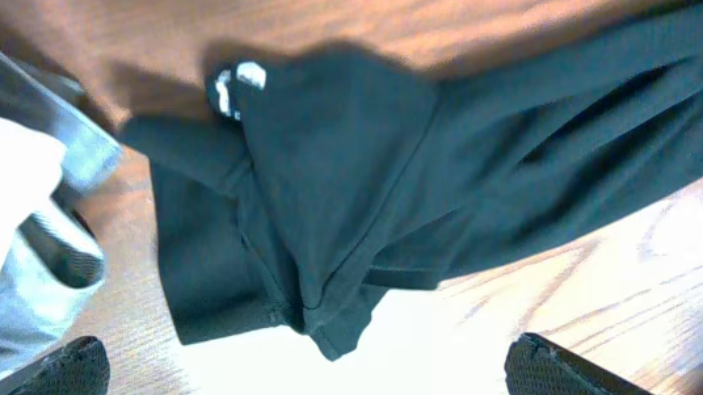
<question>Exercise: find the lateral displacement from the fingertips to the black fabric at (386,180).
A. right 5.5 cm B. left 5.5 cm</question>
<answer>A</answer>
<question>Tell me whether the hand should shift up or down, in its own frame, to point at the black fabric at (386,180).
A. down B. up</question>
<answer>A</answer>
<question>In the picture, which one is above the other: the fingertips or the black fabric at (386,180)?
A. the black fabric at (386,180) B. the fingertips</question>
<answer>A</answer>
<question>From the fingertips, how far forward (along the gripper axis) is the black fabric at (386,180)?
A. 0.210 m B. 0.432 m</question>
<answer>A</answer>
